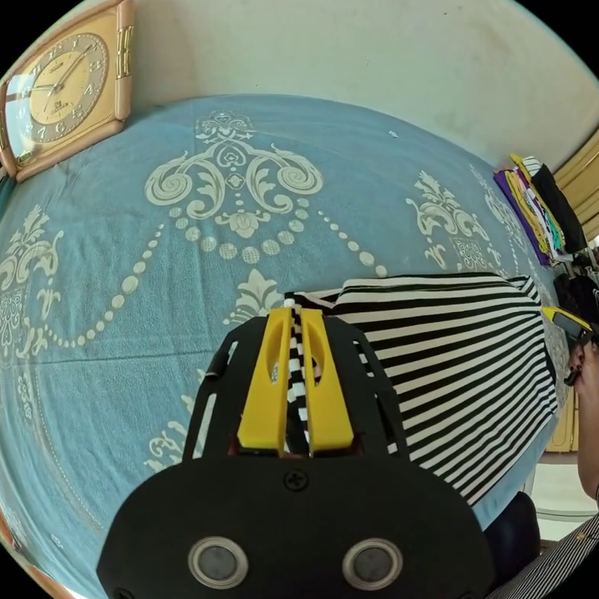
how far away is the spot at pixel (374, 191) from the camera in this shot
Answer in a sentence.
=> The z-distance from the camera to the spot at pixel (374, 191) is 322 mm.
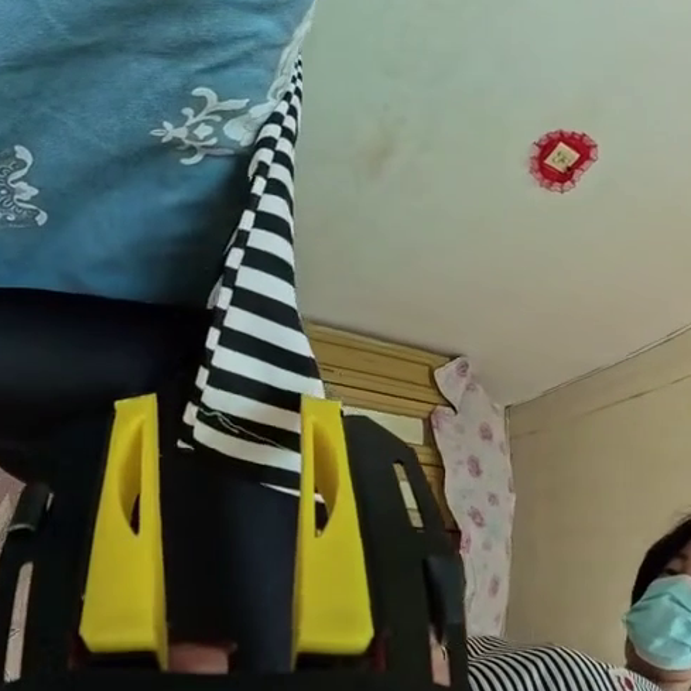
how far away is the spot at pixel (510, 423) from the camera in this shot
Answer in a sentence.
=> The z-distance from the camera to the spot at pixel (510, 423) is 3733 mm.
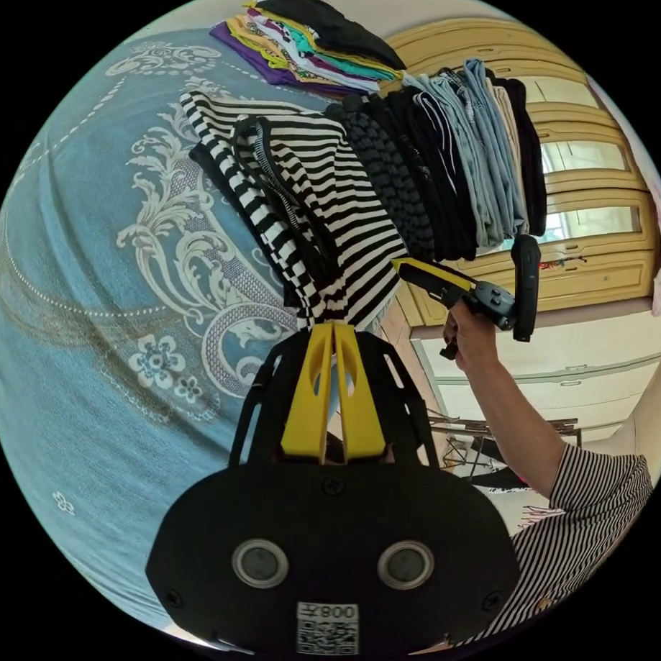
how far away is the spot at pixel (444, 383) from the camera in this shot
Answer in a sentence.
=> The z-distance from the camera to the spot at pixel (444, 383) is 2127 mm.
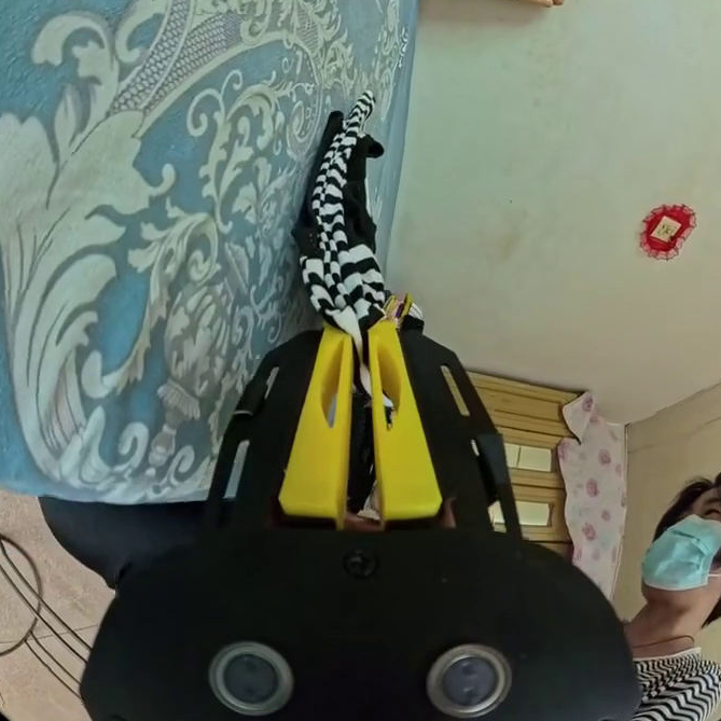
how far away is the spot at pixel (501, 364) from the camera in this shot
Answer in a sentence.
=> The z-distance from the camera to the spot at pixel (501, 364) is 2066 mm.
